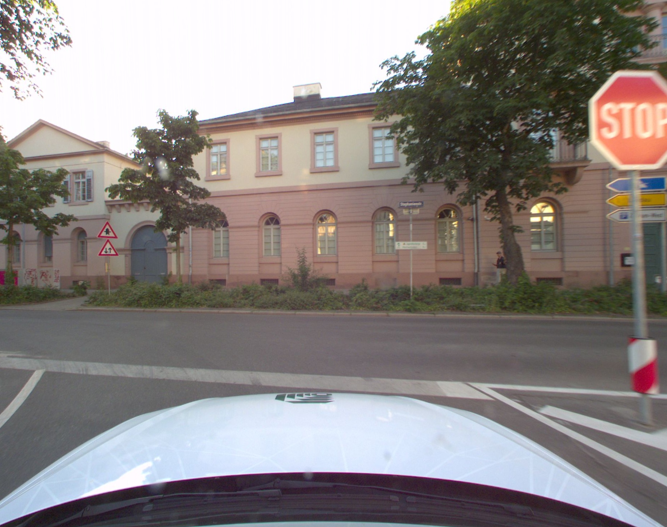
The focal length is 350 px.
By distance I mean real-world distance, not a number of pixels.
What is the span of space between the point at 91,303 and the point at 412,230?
586 inches

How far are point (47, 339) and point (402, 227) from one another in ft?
49.3

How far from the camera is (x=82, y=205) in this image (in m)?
20.4

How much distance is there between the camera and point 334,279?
1845 cm

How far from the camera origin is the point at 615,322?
925cm

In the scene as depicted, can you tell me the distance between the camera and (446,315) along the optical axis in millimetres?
10786

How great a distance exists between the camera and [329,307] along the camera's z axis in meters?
11.9

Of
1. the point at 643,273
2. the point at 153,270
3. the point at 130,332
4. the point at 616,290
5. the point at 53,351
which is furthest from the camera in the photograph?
the point at 153,270

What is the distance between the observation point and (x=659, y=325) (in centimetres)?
877

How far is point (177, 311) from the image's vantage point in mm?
11589

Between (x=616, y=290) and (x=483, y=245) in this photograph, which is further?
(x=483, y=245)

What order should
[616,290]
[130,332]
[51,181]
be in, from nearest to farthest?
1. [130,332]
2. [616,290]
3. [51,181]

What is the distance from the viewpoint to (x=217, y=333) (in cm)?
736

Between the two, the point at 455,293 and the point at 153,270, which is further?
the point at 153,270

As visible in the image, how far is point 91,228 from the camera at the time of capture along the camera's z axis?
2025 centimetres

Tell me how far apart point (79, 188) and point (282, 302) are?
58.0 ft

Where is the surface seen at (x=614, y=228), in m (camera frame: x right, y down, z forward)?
(11.86, -1.49, 16.13)

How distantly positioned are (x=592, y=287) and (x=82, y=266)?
26.1m

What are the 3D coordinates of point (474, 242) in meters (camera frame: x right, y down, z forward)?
(6.68, -1.00, 17.47)

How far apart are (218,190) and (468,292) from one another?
13.8 meters

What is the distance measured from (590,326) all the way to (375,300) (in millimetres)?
5873

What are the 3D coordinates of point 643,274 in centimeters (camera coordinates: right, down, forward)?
(1318, 48, 1639)

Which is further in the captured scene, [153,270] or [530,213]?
[153,270]
